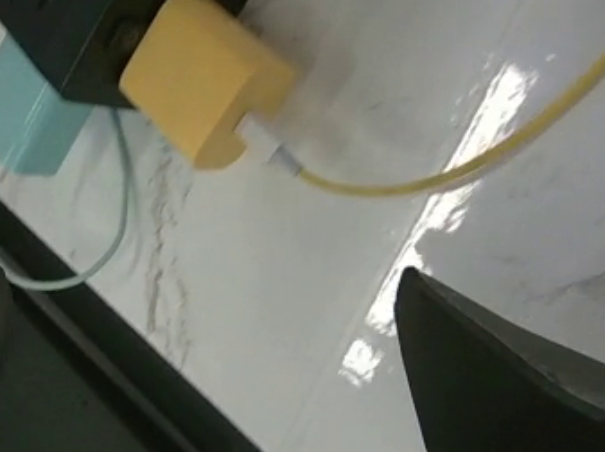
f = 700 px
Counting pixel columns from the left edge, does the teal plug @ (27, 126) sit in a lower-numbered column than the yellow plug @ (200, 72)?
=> yes
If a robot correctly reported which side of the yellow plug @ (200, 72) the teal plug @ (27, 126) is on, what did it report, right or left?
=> left
